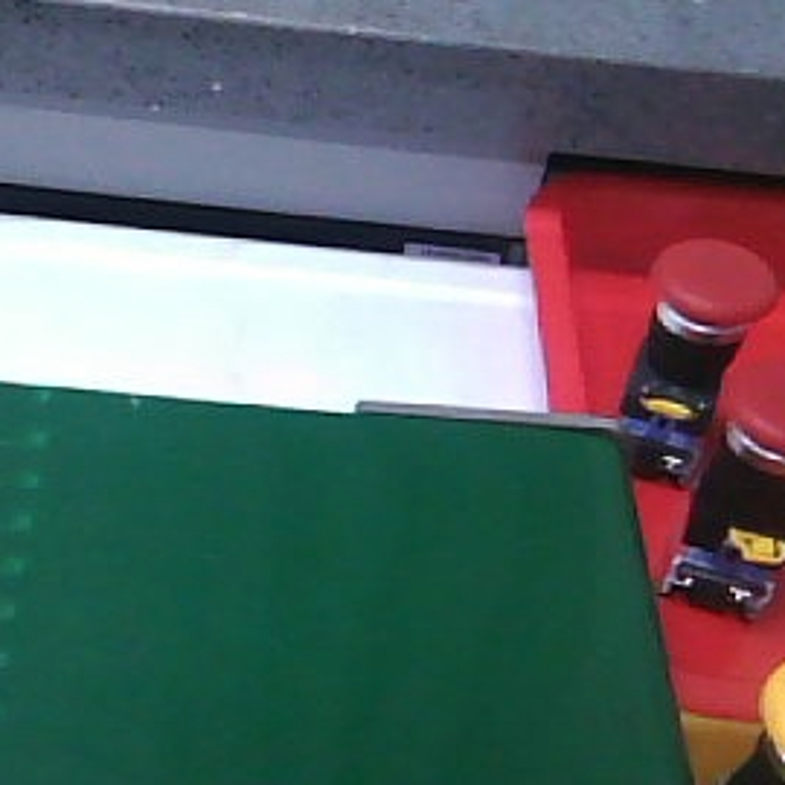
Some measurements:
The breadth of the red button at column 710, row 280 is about 4 centimeters.
